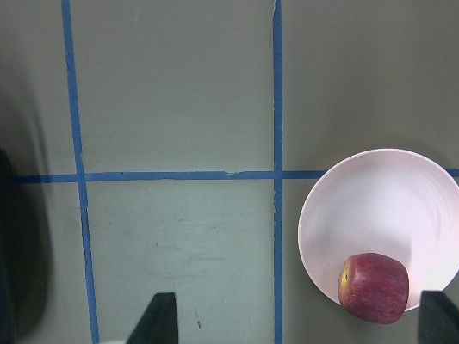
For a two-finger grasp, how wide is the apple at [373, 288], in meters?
0.075
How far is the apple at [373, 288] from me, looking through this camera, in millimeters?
423
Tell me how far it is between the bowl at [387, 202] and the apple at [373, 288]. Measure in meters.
0.111
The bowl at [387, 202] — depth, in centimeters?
47.8
